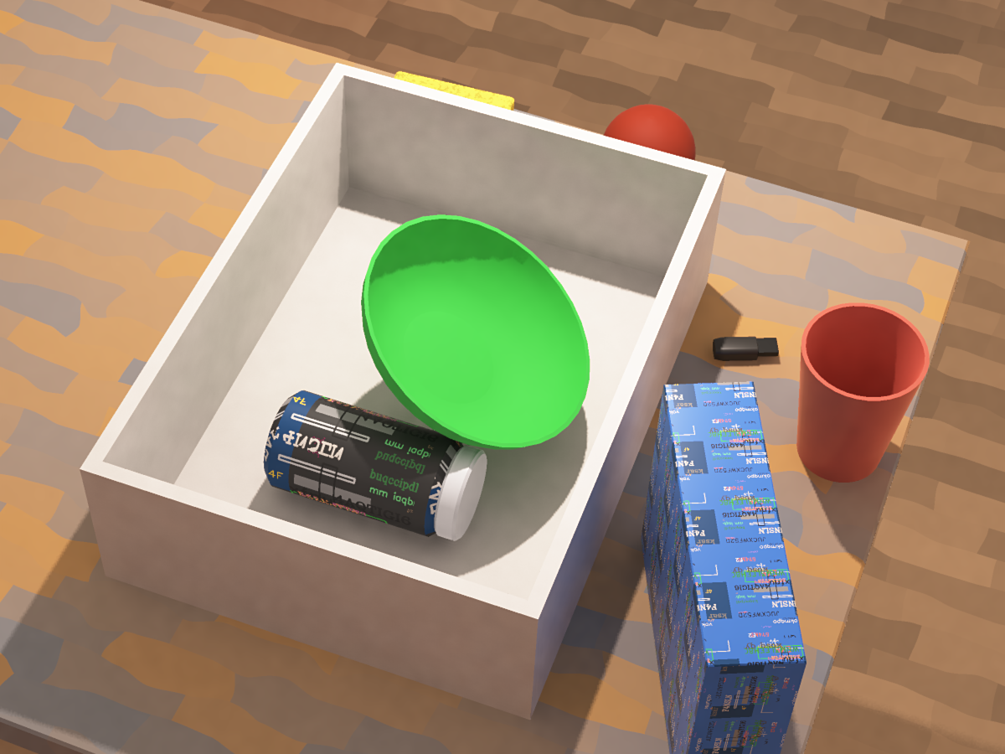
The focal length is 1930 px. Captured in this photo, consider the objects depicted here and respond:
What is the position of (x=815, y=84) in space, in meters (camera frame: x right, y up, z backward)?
(0.443, 0.414, -2.732)

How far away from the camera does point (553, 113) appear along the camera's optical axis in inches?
105.48

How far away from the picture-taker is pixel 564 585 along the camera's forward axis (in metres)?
1.198

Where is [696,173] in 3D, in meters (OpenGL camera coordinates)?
(0.137, 0.145, -1.369)

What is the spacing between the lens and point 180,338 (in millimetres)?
1261

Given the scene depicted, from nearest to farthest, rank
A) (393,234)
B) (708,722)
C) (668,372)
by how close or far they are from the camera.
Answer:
1. (708,722)
2. (393,234)
3. (668,372)

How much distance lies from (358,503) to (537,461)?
0.142 meters

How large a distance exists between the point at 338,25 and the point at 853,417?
1.665m

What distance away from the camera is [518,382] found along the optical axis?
1.353 m

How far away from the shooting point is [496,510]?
1.322 metres

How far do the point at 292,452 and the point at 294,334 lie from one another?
162mm

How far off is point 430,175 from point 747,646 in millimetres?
538

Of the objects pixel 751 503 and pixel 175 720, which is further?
pixel 175 720

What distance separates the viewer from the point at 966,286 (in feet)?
8.193

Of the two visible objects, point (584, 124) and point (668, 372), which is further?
point (584, 124)

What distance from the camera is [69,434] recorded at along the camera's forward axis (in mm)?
1357

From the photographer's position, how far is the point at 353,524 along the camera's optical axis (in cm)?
131.2
